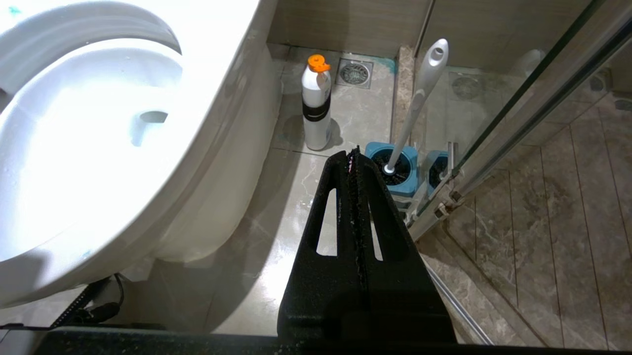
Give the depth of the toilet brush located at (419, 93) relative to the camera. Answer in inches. 15.5
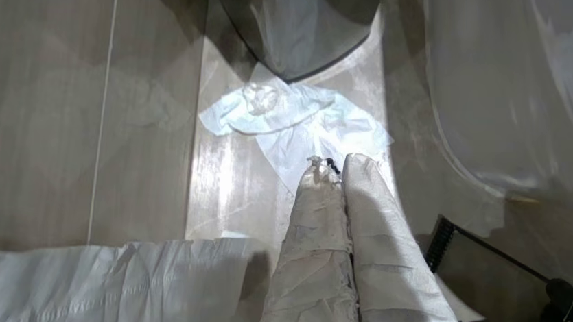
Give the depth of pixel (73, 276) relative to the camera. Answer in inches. 6.1
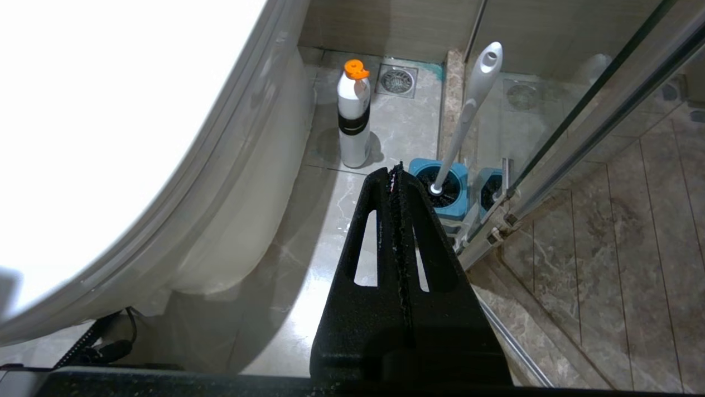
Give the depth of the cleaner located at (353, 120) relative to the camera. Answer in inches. 25.3
